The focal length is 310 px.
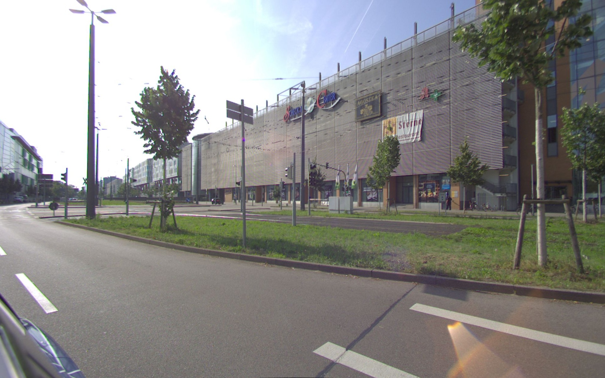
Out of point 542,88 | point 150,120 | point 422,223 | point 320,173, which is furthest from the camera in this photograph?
point 320,173

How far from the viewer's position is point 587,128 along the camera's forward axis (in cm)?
1555

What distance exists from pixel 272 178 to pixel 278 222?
57.5m

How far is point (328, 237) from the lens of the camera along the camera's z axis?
33.5 feet

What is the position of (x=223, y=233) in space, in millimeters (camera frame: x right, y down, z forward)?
(-2738, 1620, 11575)

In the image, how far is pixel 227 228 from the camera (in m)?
13.4

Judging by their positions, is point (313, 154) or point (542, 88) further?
point (313, 154)

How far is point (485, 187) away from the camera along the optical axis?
36.4 m

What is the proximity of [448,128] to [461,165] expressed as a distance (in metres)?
11.2

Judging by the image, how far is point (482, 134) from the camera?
3635cm

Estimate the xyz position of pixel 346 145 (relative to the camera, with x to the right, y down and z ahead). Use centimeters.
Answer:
(850, -710, 5448)

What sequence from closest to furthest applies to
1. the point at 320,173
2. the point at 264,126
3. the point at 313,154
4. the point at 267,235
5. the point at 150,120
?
the point at 267,235, the point at 150,120, the point at 320,173, the point at 313,154, the point at 264,126

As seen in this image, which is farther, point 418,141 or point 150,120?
point 418,141

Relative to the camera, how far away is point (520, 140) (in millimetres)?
37908

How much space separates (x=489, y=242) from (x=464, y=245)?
5.83 feet

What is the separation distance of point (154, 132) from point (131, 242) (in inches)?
164

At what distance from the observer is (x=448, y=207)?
3857cm

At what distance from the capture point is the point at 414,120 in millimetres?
42991

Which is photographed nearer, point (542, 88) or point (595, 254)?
point (542, 88)

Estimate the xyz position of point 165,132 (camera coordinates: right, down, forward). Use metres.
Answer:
(-4.76, -1.93, 11.32)

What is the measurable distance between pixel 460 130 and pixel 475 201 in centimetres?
859

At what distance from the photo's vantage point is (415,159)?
4291 cm

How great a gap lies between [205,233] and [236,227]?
2.77 m
